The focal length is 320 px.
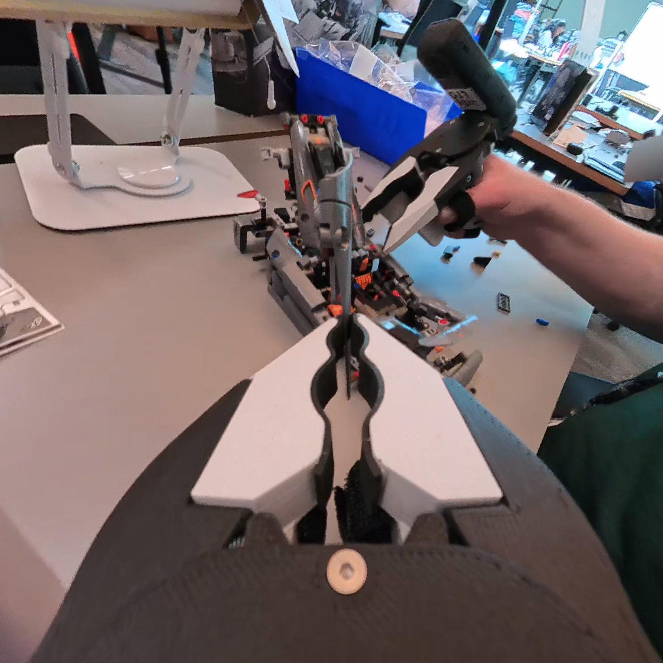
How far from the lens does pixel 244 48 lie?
0.554 metres

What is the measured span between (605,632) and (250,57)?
734 millimetres

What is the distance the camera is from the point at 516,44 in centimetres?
467.9

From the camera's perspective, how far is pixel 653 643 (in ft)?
0.573

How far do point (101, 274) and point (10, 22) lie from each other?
1.018 m

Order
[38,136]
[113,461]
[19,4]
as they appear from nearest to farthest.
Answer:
[113,461] < [19,4] < [38,136]

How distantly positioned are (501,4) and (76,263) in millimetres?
1758

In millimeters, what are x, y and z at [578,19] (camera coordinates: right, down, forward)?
(3494, -4351, 4561)

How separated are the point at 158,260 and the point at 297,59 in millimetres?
525

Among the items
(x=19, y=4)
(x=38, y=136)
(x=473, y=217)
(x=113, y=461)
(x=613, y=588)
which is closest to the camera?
(x=613, y=588)

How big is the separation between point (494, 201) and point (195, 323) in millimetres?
315

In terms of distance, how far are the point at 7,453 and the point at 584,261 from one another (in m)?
0.527

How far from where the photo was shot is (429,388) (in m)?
0.089

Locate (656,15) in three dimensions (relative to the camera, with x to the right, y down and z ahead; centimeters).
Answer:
(377.4, -362.8, 369.8)

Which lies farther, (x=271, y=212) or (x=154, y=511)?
(x=271, y=212)

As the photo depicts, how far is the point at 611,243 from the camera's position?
34.2cm

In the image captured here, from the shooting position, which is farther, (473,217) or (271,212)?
(271,212)

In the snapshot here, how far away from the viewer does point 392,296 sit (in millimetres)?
296

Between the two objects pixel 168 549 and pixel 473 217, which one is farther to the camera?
pixel 473 217

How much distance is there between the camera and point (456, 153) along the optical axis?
1.006 ft

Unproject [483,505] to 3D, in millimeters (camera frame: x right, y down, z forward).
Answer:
(30, 34, 59)

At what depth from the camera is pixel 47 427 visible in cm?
20.2

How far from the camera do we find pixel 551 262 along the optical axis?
374mm
